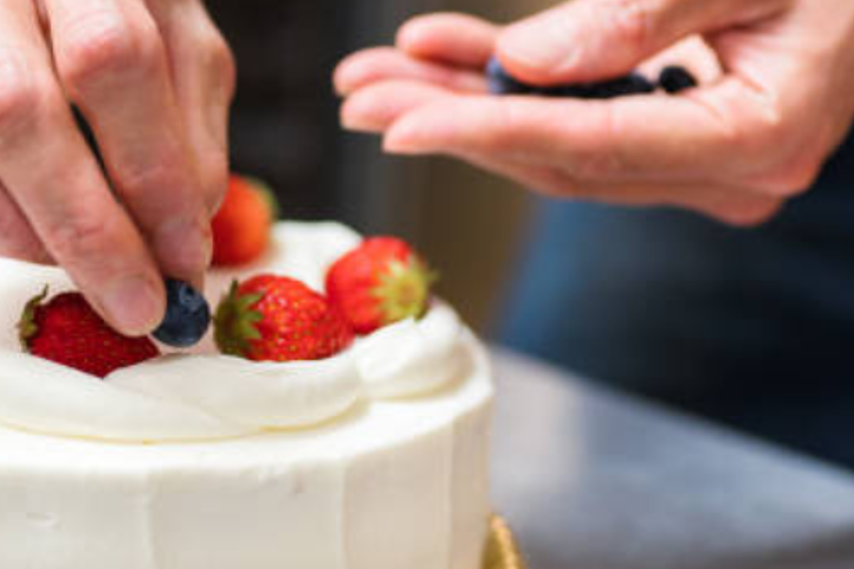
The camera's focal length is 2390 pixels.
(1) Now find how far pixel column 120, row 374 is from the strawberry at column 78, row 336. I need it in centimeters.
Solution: 1.5
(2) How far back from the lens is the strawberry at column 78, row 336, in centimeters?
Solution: 54.5
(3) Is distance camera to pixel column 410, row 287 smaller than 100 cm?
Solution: yes
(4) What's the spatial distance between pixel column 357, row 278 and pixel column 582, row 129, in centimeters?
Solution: 6.9
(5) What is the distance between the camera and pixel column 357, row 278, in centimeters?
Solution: 59.5
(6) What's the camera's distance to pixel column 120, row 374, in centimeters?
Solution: 53.9
